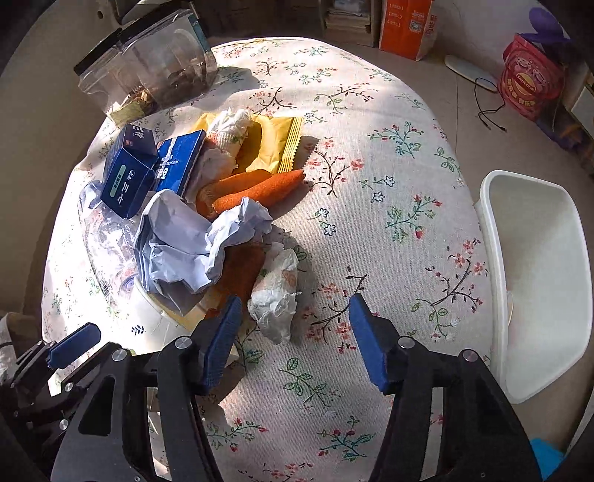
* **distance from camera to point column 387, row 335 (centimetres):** 7.9
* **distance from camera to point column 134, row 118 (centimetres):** 25.6
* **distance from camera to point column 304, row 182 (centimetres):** 18.0
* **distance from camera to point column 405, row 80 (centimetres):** 58.0
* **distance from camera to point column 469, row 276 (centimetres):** 13.5
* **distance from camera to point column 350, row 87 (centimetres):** 20.6
